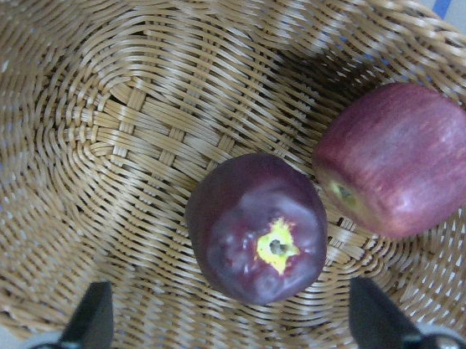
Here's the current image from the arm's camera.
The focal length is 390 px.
Tell me the along-axis distance from the gripper's tips to the dark purple apple at (256, 215). Use cm. Leave out the unit.
1.8

lateral offset of the basket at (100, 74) from the gripper fingers in cm? Leave out the unit. Count right as positive.
-7.2

How far must the end effector move forward until its tips are level with the basket in cm? Leave out the unit.
8.6

Give me the side offset to the dark purple apple at (256, 215), measured from the fingertips. Use cm. Leave out the unit. Positive means right.
1.4

